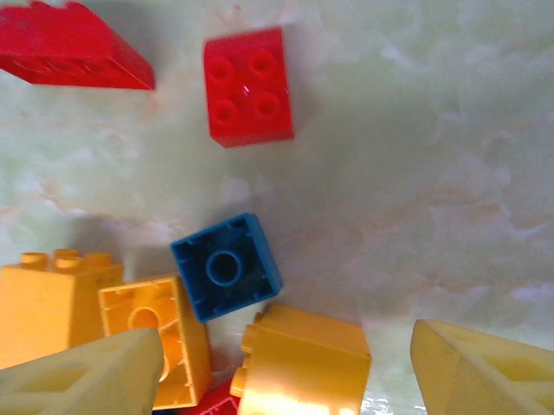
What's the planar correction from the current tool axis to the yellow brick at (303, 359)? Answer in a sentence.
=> The alignment correction needed for the yellow brick at (303, 359) in the gripper frame is 6mm right and 18mm down.
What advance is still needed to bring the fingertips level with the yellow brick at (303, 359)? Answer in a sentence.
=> The along-axis distance from the fingertips to the yellow brick at (303, 359) works out to 9mm.
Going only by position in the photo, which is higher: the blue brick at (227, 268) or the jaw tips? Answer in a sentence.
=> In the photo, the blue brick at (227, 268) appears higher than the jaw tips.
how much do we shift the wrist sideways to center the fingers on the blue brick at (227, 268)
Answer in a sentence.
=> The sideways correction needed to align the end effector with the blue brick at (227, 268) is 22mm left.
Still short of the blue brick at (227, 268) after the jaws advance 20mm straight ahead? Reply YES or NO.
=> YES
